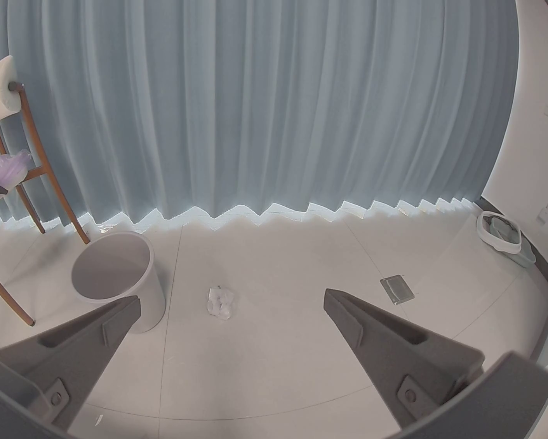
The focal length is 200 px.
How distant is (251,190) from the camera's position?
0.89m

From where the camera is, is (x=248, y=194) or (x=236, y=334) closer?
(x=236, y=334)

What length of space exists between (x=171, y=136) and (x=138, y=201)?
0.33m

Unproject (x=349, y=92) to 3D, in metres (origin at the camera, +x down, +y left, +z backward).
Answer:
(-0.458, -0.301, -0.657)

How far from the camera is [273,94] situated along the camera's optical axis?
23.85 inches

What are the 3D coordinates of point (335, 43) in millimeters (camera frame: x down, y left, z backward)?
(-577, -239, -530)

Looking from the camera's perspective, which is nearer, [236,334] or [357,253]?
[236,334]

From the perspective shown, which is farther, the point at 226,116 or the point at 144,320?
the point at 226,116

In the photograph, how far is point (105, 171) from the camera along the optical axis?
0.65 m

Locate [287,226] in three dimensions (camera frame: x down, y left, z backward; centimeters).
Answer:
(3.2, -6.0, -88.8)

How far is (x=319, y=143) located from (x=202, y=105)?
0.47 m

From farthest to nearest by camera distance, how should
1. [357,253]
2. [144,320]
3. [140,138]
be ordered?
[357,253] > [140,138] > [144,320]

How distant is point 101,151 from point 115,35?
46.0cm

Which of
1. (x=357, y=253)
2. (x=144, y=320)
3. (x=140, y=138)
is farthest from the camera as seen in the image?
(x=357, y=253)

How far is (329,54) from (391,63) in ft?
0.89

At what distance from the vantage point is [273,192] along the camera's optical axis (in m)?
0.90

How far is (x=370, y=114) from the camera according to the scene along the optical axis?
2.368 ft

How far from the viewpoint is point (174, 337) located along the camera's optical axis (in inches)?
18.54

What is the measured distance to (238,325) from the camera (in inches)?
21.09

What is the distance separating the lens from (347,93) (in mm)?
658

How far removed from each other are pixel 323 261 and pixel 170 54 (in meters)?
0.90

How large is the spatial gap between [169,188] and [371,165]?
2.942ft

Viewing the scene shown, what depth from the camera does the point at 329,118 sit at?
71.4cm
